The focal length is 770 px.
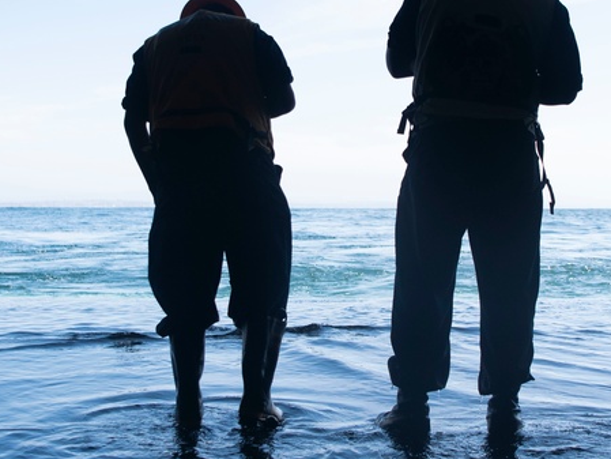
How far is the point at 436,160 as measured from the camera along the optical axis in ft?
10.2

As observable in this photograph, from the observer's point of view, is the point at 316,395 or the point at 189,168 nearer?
the point at 189,168

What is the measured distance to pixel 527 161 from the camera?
122 inches

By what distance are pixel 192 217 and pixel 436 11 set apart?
133 centimetres

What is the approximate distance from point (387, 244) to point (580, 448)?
2154cm

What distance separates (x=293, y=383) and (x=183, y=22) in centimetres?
217

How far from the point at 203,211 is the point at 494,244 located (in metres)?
1.24

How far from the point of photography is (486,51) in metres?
3.03

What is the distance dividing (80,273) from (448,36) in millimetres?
12610

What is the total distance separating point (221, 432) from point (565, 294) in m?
8.69

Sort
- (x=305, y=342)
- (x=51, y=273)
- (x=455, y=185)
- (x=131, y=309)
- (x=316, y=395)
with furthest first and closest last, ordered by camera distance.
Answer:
(x=51, y=273), (x=131, y=309), (x=305, y=342), (x=316, y=395), (x=455, y=185)

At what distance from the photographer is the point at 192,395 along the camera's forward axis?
10.9 feet

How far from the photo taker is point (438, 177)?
3.10 meters

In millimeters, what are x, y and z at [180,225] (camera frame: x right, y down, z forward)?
(-530, -20, 3336)

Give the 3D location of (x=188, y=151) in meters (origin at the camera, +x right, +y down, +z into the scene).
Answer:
(-0.49, -0.33, 3.26)

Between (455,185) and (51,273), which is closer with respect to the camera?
(455,185)

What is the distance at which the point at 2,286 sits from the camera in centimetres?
1213

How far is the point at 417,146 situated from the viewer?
318cm

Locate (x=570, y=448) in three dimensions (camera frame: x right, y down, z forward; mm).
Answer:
(1018, 837, 2878)

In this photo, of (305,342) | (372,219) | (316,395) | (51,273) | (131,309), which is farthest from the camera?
(372,219)

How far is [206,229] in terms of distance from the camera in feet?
10.9

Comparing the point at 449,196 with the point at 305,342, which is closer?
the point at 449,196

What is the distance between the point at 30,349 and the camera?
19.1ft
